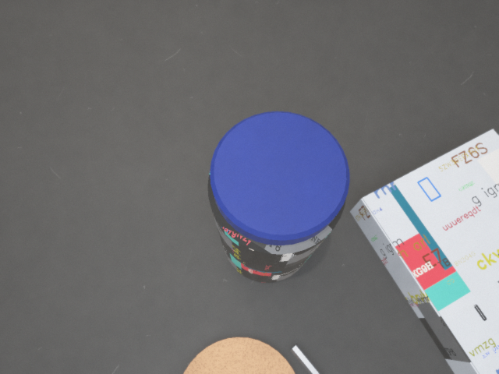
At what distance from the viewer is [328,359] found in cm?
28.4

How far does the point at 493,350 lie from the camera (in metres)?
0.25

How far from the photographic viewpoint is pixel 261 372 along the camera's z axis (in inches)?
10.90

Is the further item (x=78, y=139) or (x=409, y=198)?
(x=78, y=139)

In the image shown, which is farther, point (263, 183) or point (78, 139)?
point (78, 139)

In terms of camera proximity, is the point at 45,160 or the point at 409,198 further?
the point at 45,160

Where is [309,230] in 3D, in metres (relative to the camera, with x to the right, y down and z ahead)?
(0.027, 0.019, 0.168)

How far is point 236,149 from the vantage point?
0.594 feet

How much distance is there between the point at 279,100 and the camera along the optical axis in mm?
362

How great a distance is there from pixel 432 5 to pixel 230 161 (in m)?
0.35

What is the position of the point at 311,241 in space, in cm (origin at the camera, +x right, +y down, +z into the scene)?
(3.0, 2.7, 18.4)

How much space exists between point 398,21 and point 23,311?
1.432ft

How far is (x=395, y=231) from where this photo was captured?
282 mm

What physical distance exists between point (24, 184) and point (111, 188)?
2.99 inches

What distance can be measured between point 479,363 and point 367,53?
11.17 inches

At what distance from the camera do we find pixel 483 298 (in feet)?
0.87

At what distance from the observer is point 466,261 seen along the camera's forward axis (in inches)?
10.80
